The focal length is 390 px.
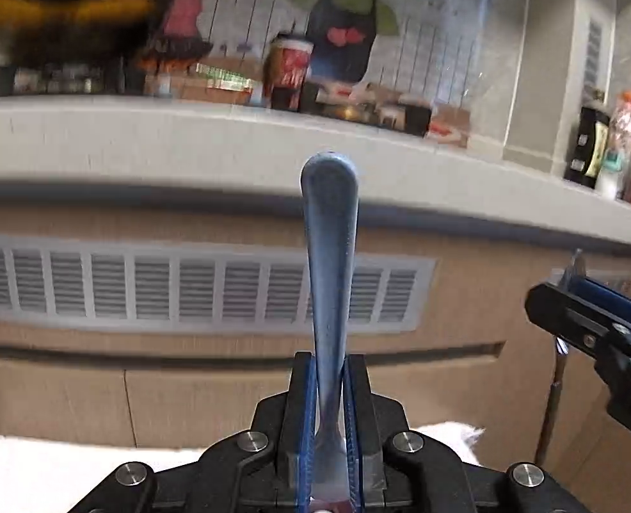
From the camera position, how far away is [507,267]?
40.8 cm

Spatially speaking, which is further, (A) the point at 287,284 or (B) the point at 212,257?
(A) the point at 287,284

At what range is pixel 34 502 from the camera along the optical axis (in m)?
0.24

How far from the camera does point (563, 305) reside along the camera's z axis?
0.14 m

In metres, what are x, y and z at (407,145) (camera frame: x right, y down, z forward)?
(0.071, -0.087, 0.294)

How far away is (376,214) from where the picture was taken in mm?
336

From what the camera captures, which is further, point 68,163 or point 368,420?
point 68,163

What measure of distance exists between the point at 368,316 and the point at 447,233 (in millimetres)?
111

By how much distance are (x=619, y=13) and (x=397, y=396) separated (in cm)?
120.0

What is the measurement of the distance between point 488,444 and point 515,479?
0.60m

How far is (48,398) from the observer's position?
0.31m

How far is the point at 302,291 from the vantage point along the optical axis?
1.122 ft

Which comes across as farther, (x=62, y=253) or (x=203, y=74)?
(x=203, y=74)

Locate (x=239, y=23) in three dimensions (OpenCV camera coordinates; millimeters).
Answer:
(-164, -494, 722)

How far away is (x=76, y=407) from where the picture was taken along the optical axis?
0.32m

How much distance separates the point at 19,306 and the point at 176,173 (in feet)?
0.62

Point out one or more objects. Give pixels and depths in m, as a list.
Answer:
- blue-handled utensil (329,236): 0.083 m
- white cloth (68,480): 0.283 m

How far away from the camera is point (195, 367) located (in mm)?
353
